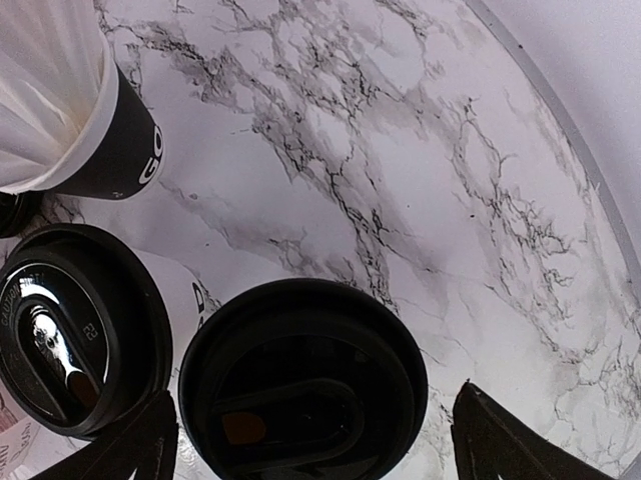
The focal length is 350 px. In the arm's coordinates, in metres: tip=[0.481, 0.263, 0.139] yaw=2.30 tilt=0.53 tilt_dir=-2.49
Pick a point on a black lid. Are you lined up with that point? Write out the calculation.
Black lid: pixel (303, 377)
Spot straight below the gripper: (315, 407)
Error right in the image ≈ -0.004 m
Error up in the image ≈ 0.010 m
Image right, in the arm's axes = (cos(yaw), sin(yaw)) = (cos(2.30), sin(2.30)) = (-0.666, 0.746)
Image up, in the arm's axes = (-sin(yaw), cos(yaw)) = (-0.746, -0.666)
Move = error right · image right + error up · image up = -0.004 · (-0.666, 0.746) + 0.010 · (-0.746, -0.666) = (-0.005, -0.010) m
New position = tip + move = (0.481, 0.263) + (-0.005, -0.010) = (0.476, 0.253) m
Distance to move = √((-0.005)² + (-0.010)²) = 0.011 m
Lined up (within 0.02 m)? 0.011 < 0.02, so yes
